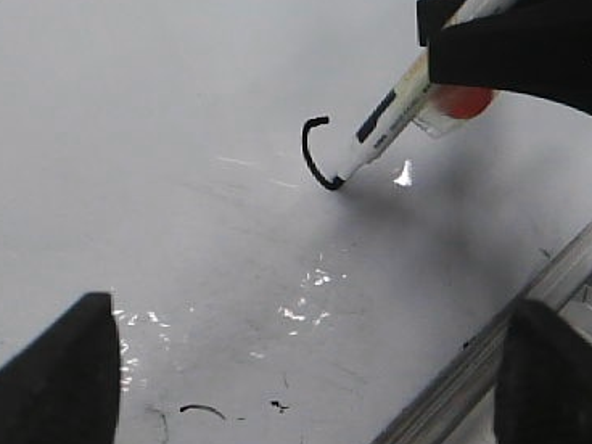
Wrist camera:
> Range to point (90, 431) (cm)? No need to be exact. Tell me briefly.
Somewhere near 10 centimeters.
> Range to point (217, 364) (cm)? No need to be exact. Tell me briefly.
Somewhere near 30 centimeters.
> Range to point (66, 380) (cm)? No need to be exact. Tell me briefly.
Somewhere near 9 centimeters.
